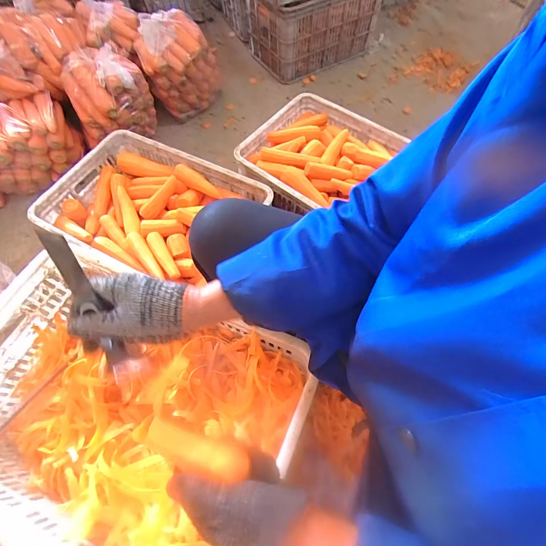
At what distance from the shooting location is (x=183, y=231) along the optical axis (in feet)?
2.510

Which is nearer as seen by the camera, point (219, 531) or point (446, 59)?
point (219, 531)

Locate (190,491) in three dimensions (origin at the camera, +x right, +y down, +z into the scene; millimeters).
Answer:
(-73, 193, 271)

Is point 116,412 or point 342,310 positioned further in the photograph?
point 116,412

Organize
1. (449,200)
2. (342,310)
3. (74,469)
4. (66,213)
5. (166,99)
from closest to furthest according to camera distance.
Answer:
(449,200) → (342,310) → (74,469) → (66,213) → (166,99)

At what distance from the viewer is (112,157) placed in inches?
36.19

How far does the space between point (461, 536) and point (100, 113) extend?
1339 mm

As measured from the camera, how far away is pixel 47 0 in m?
1.308

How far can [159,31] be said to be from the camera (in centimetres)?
109.7

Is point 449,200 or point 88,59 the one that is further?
point 88,59

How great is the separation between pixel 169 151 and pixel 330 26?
103.3 cm

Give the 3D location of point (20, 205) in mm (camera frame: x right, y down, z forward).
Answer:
(-963, -259, 1170)

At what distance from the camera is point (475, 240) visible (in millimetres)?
193

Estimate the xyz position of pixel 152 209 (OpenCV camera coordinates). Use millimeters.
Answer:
(-323, -171, 822)

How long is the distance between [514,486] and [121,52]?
1.663 m

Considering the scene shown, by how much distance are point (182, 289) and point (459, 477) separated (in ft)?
0.964

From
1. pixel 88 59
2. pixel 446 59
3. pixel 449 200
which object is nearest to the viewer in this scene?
pixel 449 200

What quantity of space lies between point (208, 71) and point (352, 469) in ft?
4.889

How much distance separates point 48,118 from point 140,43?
42.4cm

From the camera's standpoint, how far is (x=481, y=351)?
0.198 metres

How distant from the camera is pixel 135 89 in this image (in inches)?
42.80

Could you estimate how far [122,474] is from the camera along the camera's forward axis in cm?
50.4

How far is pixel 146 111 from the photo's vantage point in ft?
3.861
